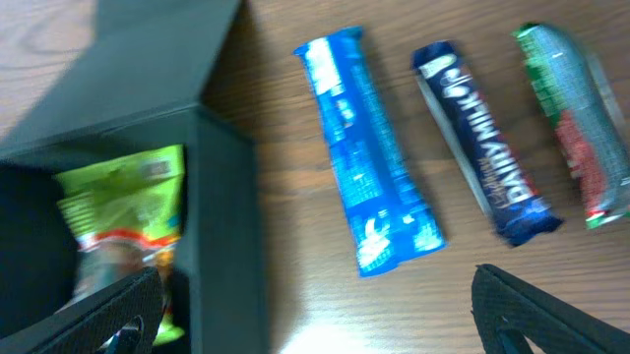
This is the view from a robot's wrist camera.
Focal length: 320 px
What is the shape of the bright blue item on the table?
A long, thin rectangle

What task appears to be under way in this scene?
Wrapped bars seem to be being packed into or taken out of a dark open box.

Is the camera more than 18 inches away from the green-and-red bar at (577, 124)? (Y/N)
N

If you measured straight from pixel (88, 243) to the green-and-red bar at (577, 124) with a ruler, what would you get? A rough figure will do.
~15 inches

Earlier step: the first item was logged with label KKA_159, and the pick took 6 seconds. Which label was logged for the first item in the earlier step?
KKA_159

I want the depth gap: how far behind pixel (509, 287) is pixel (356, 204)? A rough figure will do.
~5 inches

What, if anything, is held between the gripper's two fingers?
Nothing

